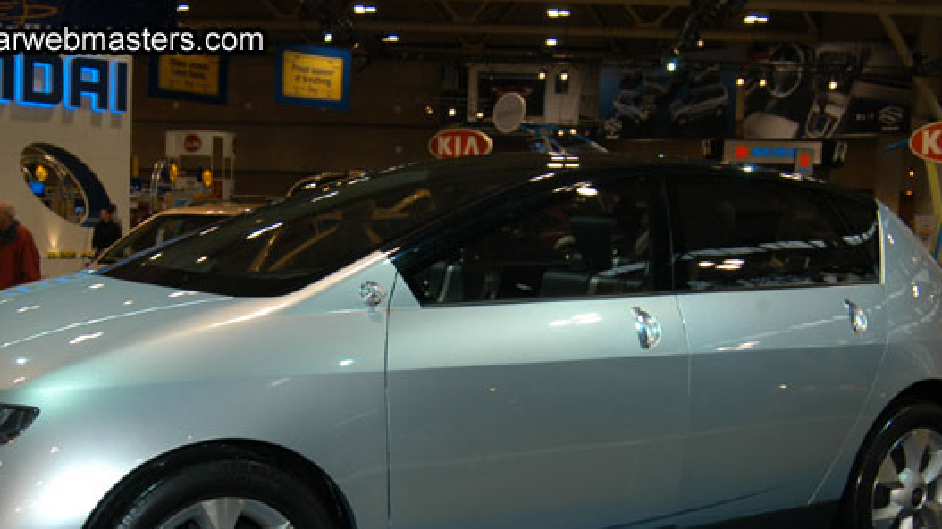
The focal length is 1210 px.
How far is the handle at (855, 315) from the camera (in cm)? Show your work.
Edges: (849, 300), (859, 334)
Physical span: about 12.7 cm
Apparent span = sqrt((859 - 849)^2 + (334 - 300)^2) = 35 px
Distance from the camera = focal length * physical span / apparent span = 1210 * 12.7 / 35 = 439.1 cm
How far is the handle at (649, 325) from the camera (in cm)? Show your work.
Edges: (641, 308), (648, 349)
Physical span: about 12.8 cm
Apparent span = sqrt((648 - 641)^2 + (349 - 308)^2) = 42 px
Distance from the camera = focal length * physical span / apparent span = 1210 * 12.8 / 42 = 368.8 cm
